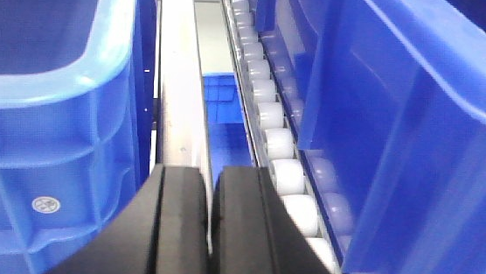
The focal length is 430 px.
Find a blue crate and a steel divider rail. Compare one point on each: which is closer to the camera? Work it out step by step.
Blue crate: at (32, 86), depth ≈ 13.0 cm
Steel divider rail: at (182, 78), depth ≈ 37.2 cm
Compare the depths: 13.0 < 37.2
Closer to the camera: blue crate
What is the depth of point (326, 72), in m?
0.274
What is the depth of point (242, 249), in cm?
8.2
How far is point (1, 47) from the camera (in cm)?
43.6
